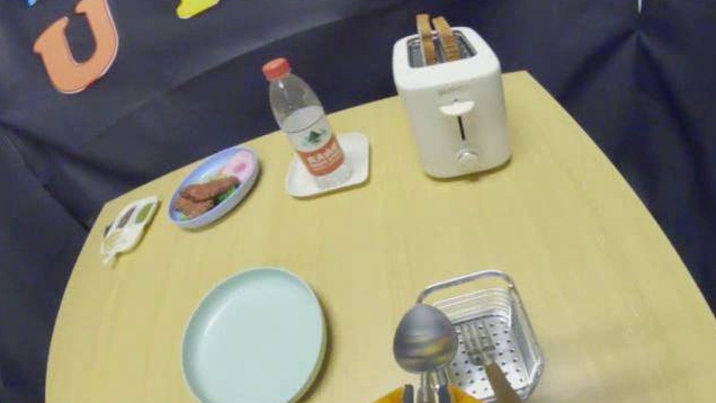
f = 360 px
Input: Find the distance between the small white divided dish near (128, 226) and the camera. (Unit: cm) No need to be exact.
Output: 70
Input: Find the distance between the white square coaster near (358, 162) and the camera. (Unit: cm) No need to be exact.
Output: 57
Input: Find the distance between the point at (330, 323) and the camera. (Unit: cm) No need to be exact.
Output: 38
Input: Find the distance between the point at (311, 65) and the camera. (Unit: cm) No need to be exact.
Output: 78
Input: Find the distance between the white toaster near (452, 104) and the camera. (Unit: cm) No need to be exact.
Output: 38
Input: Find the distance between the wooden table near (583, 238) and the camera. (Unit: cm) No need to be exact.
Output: 34
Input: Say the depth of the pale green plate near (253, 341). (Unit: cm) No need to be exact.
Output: 39
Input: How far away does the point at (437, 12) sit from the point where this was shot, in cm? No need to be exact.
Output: 68
